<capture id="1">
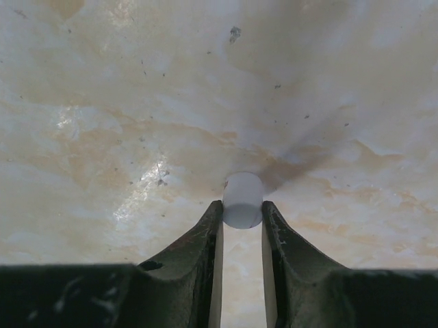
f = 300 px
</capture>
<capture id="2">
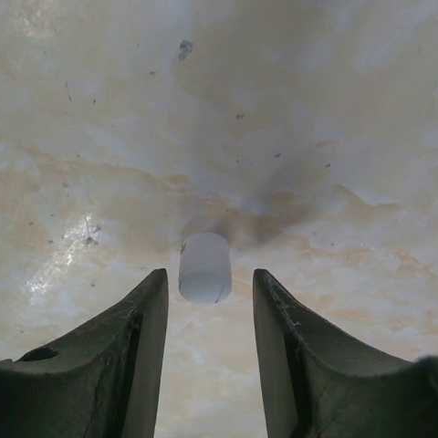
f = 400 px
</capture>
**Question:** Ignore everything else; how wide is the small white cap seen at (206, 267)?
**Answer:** ~0.019 m

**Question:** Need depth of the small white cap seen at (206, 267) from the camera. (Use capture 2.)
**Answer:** ~0.136 m

